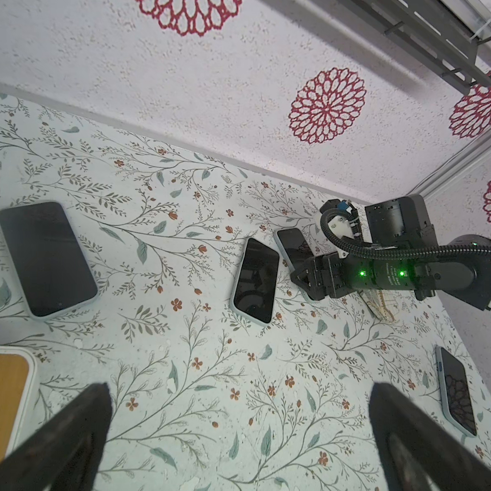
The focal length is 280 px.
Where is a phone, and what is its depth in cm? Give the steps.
Pixel: (51, 267)
Edges: (27, 204), (67, 310)
Span in the image = √((67 - 27)² + (310 - 204)²) = 113 px
Actual span ≈ 14.4 cm
Distance from the camera = focal length × actual span / span in the image = 280 × 14.4 / 113 = 35.7 cm
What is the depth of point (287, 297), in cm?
48.5
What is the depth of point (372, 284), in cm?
40.4
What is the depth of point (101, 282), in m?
0.360
